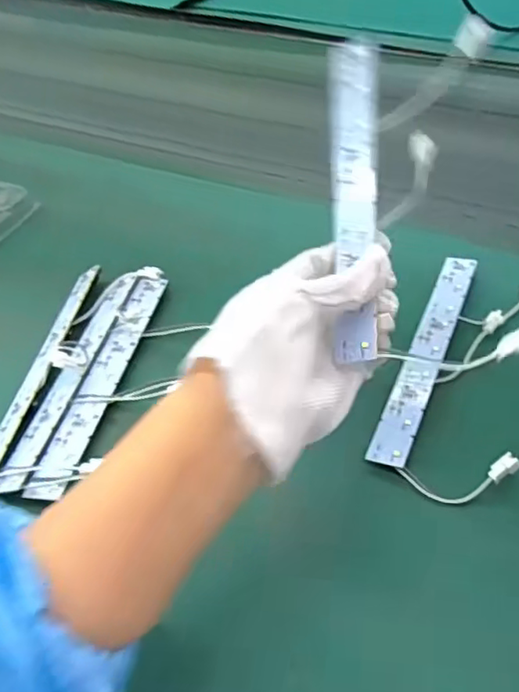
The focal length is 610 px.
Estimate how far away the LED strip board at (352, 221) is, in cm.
34.2
